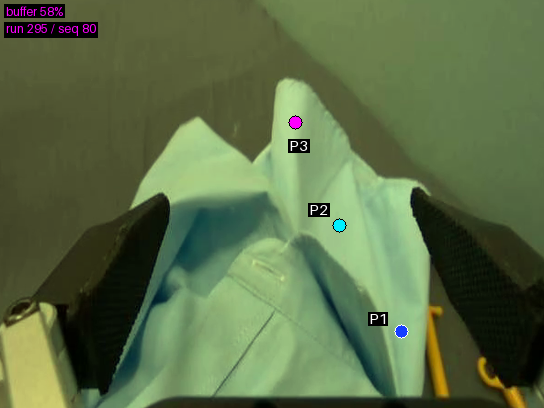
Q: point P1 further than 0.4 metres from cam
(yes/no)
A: no
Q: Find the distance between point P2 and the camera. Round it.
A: roughly 0.30 metres
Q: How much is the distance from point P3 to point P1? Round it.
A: roughly 0.17 metres
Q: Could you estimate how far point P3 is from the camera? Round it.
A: roughly 0.29 metres
